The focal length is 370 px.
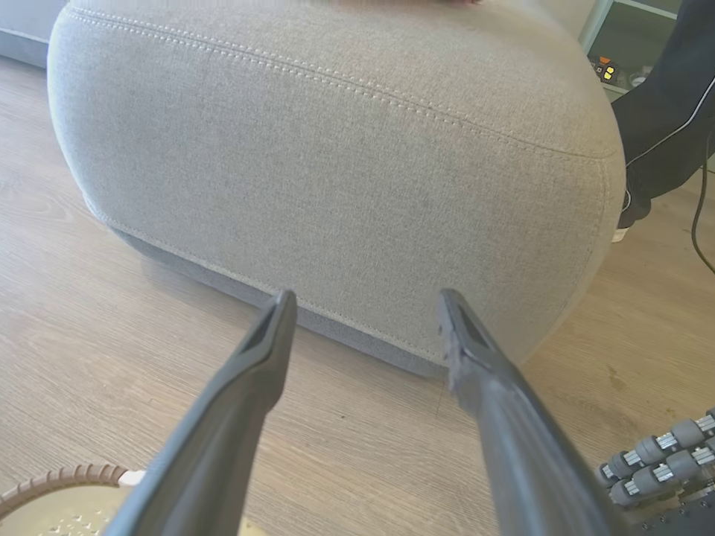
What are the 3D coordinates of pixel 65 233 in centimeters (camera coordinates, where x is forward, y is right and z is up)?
(59.1, -46.3, 5.5)

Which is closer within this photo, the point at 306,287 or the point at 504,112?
the point at 504,112

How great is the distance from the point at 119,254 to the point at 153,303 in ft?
0.41

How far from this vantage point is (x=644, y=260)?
79.8cm

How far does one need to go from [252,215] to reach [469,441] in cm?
35.8

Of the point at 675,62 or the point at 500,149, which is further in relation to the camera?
the point at 675,62

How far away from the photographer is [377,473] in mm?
396

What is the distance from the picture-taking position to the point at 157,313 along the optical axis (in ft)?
1.67

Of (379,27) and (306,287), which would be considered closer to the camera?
(379,27)

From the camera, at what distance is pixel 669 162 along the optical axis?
2.018ft

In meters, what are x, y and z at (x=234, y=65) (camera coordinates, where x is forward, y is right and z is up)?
(0.284, -0.095, 0.158)

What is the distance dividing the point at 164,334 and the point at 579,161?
1.629ft

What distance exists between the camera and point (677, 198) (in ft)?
3.49

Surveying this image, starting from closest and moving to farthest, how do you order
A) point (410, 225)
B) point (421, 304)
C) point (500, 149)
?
point (500, 149), point (410, 225), point (421, 304)

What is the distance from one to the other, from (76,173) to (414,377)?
1.554ft

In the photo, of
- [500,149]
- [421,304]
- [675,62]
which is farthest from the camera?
[675,62]

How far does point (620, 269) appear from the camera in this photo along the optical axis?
763 mm

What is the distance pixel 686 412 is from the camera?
519 millimetres

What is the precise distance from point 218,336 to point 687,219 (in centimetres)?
126.3

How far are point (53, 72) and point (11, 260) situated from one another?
0.33 metres

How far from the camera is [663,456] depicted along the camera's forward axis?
0.974ft

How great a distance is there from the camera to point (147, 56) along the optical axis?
1.003 ft

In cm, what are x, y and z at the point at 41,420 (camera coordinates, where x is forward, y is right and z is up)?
(39.2, -33.2, -16.0)
